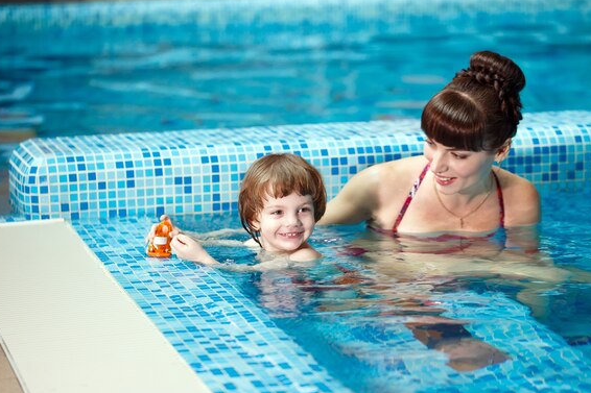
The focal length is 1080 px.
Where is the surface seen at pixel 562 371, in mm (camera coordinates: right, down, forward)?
(758, 498, 3075)

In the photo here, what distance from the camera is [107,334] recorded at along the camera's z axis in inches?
127

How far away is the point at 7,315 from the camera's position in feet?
11.4

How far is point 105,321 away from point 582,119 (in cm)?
349

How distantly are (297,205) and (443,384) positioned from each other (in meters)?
1.16

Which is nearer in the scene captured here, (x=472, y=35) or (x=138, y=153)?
(x=138, y=153)

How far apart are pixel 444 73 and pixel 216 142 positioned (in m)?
5.60

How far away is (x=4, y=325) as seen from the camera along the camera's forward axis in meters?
3.36

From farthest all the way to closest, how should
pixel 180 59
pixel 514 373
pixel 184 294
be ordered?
pixel 180 59
pixel 184 294
pixel 514 373

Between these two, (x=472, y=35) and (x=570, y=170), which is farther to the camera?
(x=472, y=35)

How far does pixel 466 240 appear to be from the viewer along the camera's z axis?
448 centimetres

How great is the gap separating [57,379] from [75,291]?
847 mm

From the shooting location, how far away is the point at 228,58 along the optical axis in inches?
467

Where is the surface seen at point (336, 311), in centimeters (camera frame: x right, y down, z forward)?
(14, 38, 359)

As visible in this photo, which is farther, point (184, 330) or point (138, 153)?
point (138, 153)

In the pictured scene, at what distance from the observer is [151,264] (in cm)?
405

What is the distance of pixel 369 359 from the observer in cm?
314

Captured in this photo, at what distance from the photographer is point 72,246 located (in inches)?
171

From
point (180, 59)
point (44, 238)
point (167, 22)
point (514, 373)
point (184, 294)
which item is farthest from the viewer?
point (167, 22)

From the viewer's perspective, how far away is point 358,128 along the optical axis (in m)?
5.78

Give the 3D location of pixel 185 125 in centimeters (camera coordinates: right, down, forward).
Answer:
(-84, -54, 829)

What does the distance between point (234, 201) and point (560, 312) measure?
6.83 ft

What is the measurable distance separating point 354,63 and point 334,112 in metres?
2.85
